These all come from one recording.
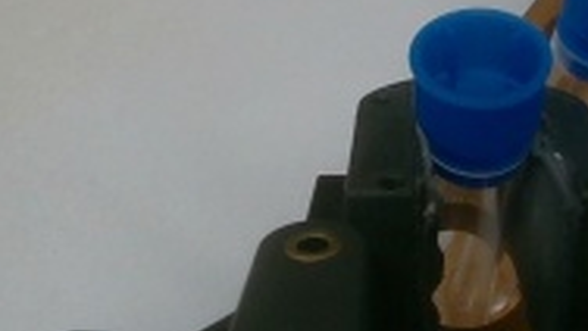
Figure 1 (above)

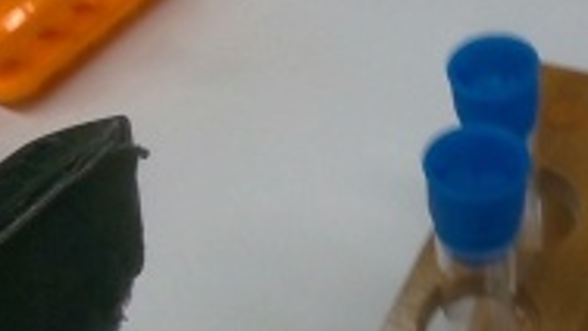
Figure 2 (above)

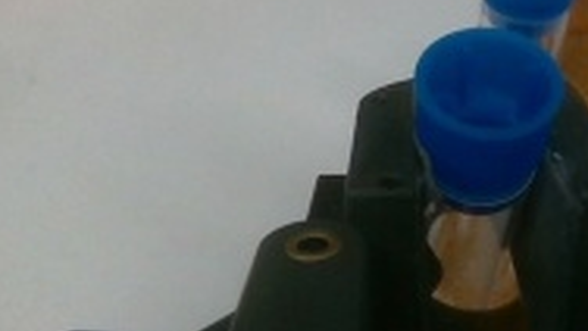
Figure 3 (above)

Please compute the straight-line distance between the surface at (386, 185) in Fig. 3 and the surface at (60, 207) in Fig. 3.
About 165 mm.
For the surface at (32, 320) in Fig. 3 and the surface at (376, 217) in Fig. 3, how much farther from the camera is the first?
Estimated 126 mm.
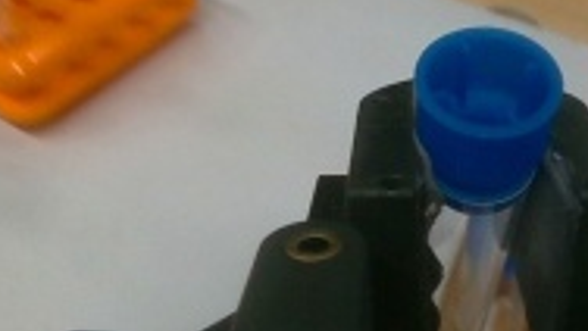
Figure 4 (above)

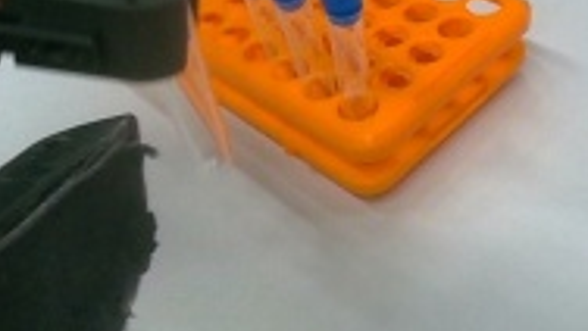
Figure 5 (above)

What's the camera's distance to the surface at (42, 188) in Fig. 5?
74 mm from the camera.
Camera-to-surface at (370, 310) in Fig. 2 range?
Approximately 229 mm.
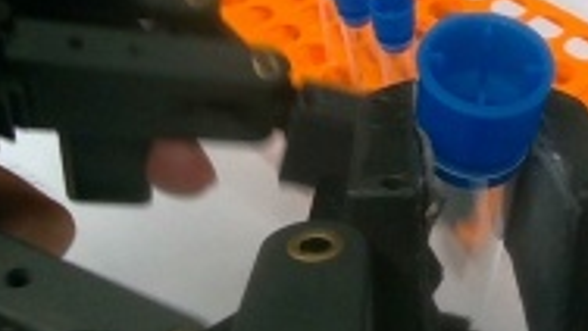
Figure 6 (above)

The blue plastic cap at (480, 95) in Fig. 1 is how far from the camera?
The camera is 80 mm from the blue plastic cap at (480, 95) in Fig. 1.
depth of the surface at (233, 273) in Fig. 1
The surface at (233, 273) in Fig. 1 sits about 207 mm away.
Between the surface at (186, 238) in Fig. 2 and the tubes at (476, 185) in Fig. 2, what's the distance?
About 182 mm apart.
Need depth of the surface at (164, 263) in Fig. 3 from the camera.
207 mm from the camera.
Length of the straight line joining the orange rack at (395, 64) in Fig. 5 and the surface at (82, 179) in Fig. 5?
About 242 mm.
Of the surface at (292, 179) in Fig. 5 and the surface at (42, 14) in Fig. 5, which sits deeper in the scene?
The surface at (292, 179) in Fig. 5 is the more distant one.
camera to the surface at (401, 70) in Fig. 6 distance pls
Depth: 246 mm.
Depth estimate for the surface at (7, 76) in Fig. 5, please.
451 mm from the camera.
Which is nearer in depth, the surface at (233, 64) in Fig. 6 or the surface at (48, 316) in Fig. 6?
The surface at (48, 316) in Fig. 6 sits closer.
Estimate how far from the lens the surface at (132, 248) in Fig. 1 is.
It's roughly 215 mm from the lens.
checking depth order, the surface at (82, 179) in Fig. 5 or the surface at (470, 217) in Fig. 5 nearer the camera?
That would be the surface at (82, 179) in Fig. 5.
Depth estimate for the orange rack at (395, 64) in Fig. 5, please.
The camera is 304 mm from the orange rack at (395, 64) in Fig. 5.
